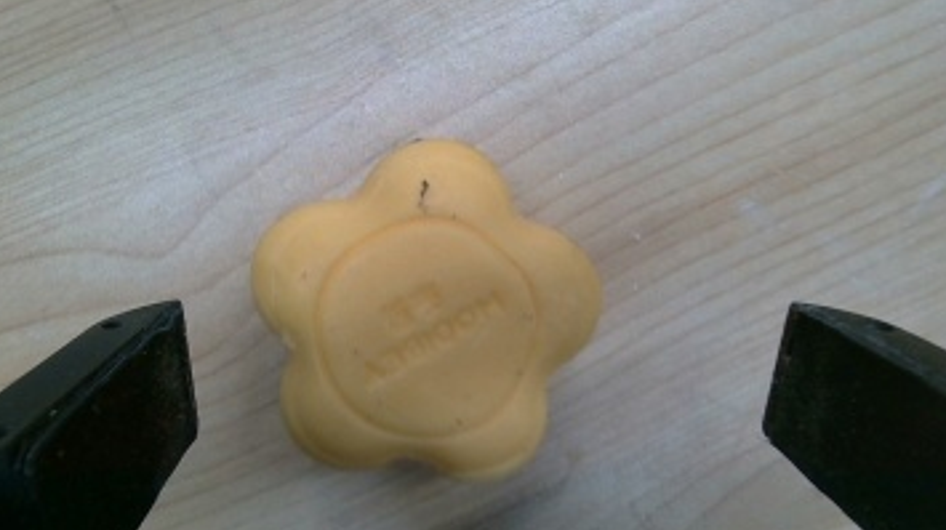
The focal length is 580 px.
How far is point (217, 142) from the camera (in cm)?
12.7
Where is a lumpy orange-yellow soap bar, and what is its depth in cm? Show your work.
Pixel: (427, 296)
Endpoints: (284, 411), (569, 243)
Span in the image = √((569 - 284)² + (411 - 243)²) = 331 px
True span ≈ 5.8 cm
Depth = focal length · true span / span in the image = 580 · 5.8 / 331 = 10.2 cm
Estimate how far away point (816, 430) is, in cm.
8.2
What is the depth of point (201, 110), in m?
0.126
